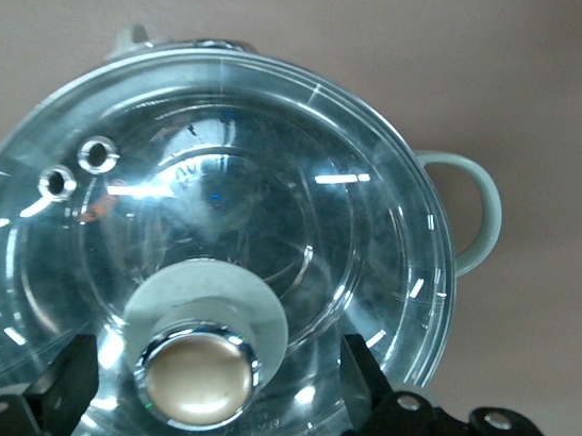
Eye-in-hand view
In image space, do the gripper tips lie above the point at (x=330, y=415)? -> Yep.
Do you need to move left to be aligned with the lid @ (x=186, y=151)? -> Yep.
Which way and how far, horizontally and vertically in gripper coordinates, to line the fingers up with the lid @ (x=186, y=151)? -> Left by 0.018 m / up by 0.076 m.
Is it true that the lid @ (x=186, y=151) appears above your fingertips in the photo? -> Yep.
